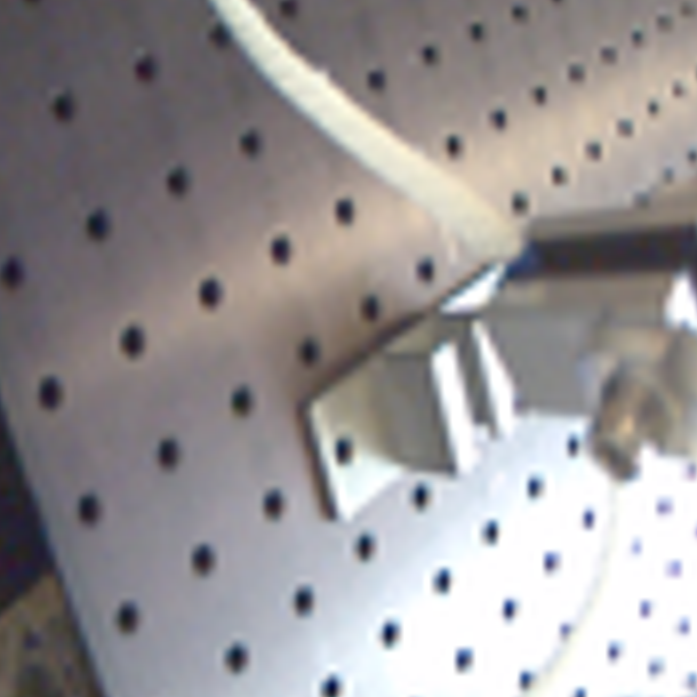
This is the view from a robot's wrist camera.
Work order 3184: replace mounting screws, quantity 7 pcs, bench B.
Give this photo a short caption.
Metal fixture on a perforated surface

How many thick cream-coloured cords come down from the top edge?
Just one

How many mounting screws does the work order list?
The work order lists 7 pcs of mounting screws.

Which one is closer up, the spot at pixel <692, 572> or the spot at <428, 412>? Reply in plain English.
The closer one is the spot at <428, 412>.

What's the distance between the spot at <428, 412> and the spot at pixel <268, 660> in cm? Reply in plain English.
~7.1 cm

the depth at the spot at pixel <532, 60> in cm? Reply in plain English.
Around 30.0 cm.

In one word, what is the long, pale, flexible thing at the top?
Cable

